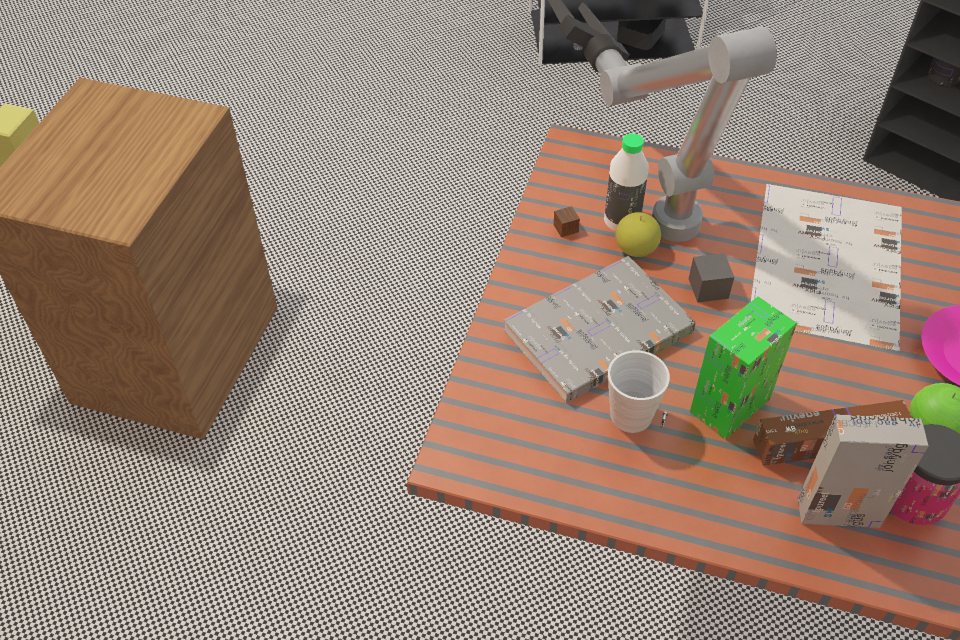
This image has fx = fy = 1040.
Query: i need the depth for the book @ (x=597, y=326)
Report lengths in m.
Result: 1.46 metres
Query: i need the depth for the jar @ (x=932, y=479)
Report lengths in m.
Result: 1.21 metres
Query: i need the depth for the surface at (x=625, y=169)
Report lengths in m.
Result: 1.52 metres
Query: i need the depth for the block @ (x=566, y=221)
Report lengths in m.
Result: 1.59 metres
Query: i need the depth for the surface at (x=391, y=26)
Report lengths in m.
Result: 3.43 metres
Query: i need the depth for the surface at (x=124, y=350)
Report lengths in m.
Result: 2.20 metres
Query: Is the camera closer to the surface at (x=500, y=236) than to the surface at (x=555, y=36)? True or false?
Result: true
